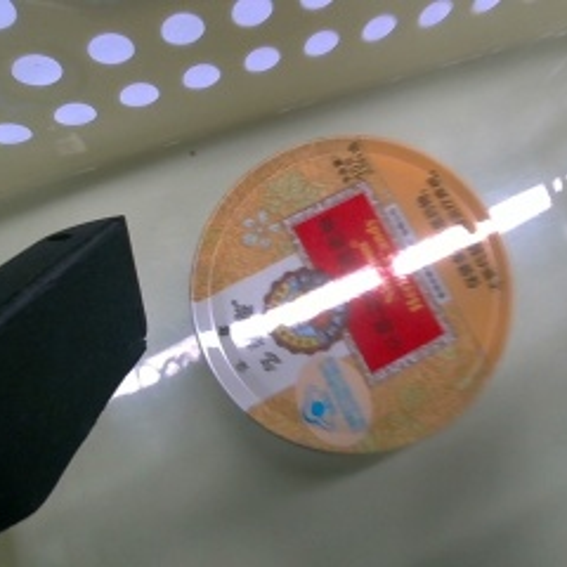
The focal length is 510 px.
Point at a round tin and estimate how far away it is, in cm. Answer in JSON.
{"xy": [350, 270], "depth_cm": 11.1}
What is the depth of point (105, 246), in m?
0.074
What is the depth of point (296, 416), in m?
0.105
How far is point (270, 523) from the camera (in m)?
0.122
